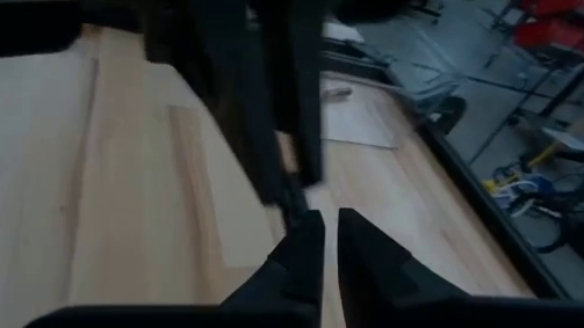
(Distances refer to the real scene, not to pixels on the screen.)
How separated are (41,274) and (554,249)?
88.58 inches

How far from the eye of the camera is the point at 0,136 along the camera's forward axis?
266mm

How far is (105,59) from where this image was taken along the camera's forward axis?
1.223ft

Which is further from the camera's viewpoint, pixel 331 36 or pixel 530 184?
pixel 530 184

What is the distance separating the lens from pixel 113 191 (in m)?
0.268

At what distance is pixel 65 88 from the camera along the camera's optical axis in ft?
1.060

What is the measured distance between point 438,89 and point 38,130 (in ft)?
1.322

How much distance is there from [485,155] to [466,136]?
0.607 feet

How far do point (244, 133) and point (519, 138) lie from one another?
314.8 cm

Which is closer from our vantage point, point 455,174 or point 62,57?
point 62,57

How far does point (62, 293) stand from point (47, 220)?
0.052m

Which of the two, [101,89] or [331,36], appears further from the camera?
[331,36]

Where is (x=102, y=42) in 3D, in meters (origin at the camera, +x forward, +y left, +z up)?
(0.392, 0.200, 0.129)

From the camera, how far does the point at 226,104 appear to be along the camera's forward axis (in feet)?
0.399

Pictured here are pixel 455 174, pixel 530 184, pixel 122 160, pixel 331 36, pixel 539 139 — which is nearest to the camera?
pixel 122 160

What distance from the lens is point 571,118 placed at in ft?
10.208

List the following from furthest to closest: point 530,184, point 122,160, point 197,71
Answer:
point 530,184, point 122,160, point 197,71

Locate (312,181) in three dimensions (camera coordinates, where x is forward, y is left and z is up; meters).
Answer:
(0.125, -0.007, -0.006)

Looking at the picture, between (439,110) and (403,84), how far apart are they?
0.063 metres

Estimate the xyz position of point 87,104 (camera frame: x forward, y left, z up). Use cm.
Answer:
(32.0, 17.5, 5.1)

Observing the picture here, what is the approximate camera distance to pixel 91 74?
350mm

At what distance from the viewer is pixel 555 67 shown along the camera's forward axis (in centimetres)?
348.3

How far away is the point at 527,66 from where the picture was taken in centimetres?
371.0
